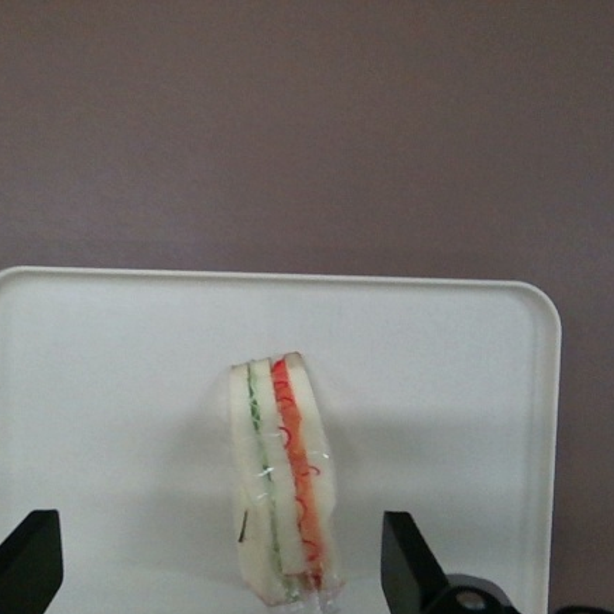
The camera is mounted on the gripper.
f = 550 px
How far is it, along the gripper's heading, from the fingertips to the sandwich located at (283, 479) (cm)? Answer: 13.8 centimeters
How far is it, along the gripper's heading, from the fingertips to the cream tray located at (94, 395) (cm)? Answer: 18.8 centimeters
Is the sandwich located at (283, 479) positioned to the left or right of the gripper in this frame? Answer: right
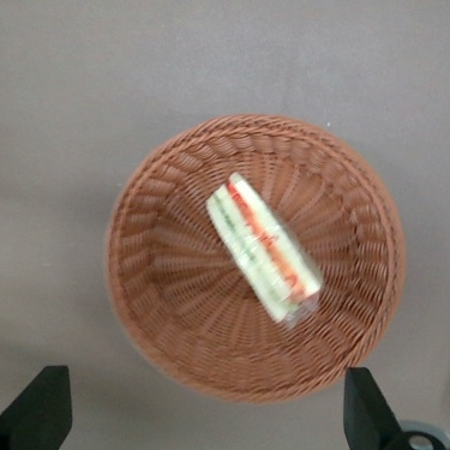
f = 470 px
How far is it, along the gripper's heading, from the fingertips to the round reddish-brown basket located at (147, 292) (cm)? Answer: 32.7 centimeters
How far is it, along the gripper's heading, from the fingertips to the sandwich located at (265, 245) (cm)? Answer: 25.2 centimeters
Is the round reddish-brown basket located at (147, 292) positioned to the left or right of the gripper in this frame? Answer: left
